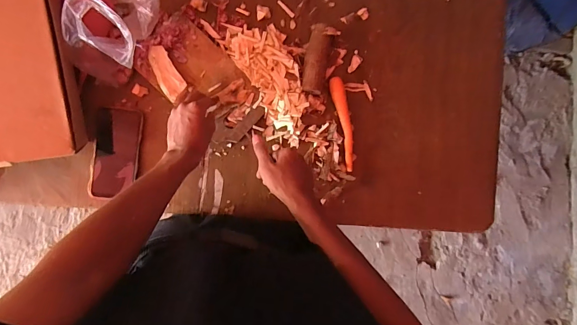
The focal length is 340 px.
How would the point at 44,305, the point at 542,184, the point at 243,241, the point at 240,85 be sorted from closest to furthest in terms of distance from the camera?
the point at 44,305 → the point at 243,241 → the point at 240,85 → the point at 542,184

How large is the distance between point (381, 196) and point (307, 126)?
0.21 meters

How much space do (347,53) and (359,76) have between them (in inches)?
2.09

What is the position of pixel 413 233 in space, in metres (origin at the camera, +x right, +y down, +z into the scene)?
(0.555, 0.312, 1.557)

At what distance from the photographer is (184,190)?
0.63m

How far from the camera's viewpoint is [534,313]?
169.4 cm

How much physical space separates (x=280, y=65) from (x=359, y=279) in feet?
1.33

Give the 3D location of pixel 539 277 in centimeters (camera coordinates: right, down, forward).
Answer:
(119.5, 54.6, 171.3)

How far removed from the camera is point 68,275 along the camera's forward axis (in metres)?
0.27

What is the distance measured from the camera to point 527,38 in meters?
1.61

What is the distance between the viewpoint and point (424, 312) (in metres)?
1.58

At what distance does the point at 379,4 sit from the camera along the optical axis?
694mm

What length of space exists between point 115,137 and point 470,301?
1643 mm

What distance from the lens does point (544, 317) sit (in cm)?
171.1

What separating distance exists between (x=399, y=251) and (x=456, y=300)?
1.182 ft

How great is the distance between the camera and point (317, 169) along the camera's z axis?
2.205ft

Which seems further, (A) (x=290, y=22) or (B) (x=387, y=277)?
(B) (x=387, y=277)

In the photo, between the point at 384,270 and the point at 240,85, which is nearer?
the point at 240,85

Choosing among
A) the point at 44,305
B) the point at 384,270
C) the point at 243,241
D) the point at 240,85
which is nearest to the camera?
the point at 44,305

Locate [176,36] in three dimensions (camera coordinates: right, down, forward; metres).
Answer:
(-0.207, -0.233, 0.604)

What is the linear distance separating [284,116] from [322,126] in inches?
3.24

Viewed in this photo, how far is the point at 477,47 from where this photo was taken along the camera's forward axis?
732 mm

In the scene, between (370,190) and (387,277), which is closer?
(370,190)
